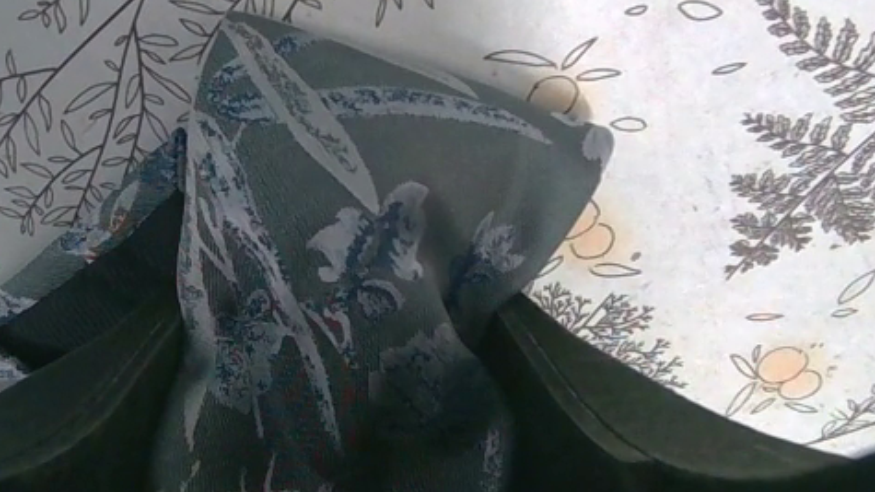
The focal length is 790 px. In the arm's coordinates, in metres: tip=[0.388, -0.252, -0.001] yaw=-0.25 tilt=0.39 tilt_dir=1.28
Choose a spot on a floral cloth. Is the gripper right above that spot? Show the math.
Floral cloth: at (352, 163)
Where the gripper would land: (348, 279)
Offset right in the picture ≈ 0.001 m
Offset up in the picture ≈ 0.037 m
Picture right, in the arm's axes = (cos(yaw), sin(yaw)) = (cos(-0.25), sin(-0.25)) = (0.969, -0.247)
Picture up, in the arm's axes = (-sin(yaw), cos(yaw)) = (0.247, 0.969)
Move = offset right × picture right + offset up × picture up = 0.001 × (0.969, -0.247) + 0.037 × (0.247, 0.969) = (0.010, 0.036) m
New position = tip + move = (0.388, -0.252) + (0.010, 0.036) = (0.398, -0.216) m
Distance to move = √(0.010² + 0.036²) = 0.037 m
Lined up (within 0.02 m)? 0.037 ≥ 0.02, so no
